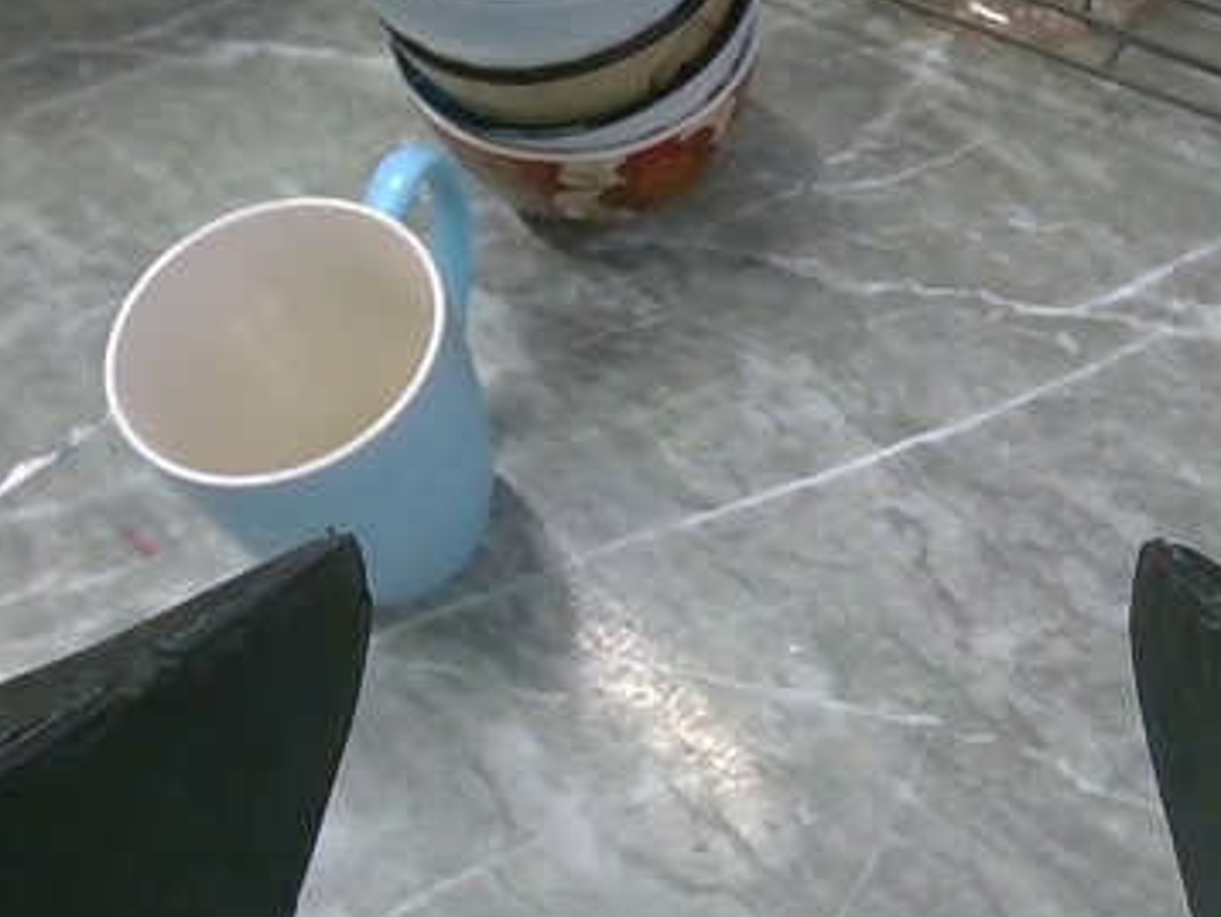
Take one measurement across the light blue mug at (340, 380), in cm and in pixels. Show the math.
True size ≈ 8.4 cm
Opposite edges: (107, 402), (472, 369)
Size in the image = √((472 − 107)² + (402 − 369)²) = 366 px
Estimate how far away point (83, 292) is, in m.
0.458
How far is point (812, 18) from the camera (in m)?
0.514
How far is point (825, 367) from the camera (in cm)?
43.5
